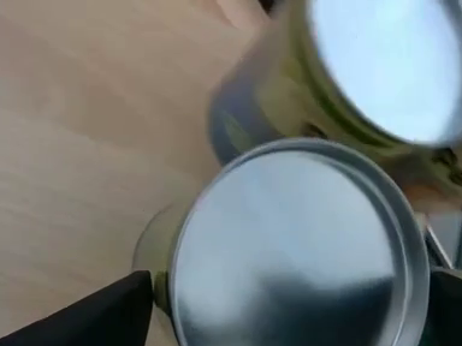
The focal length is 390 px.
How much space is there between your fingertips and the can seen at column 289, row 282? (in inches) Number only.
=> 0.2
